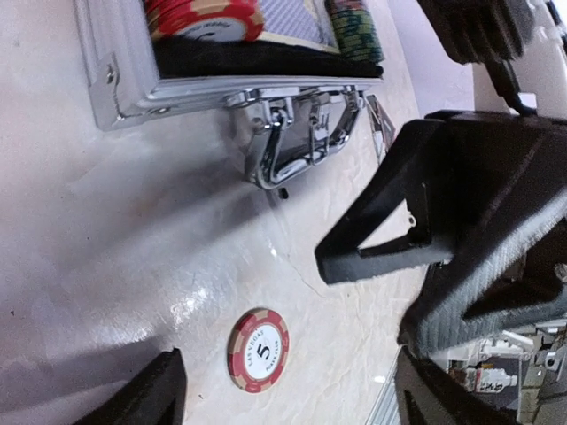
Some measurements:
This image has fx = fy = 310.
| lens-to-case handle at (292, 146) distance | 0.151 m |
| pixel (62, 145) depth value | 0.072 m |
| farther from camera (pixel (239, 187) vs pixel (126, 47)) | pixel (239, 187) |
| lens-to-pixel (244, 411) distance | 0.122 m |
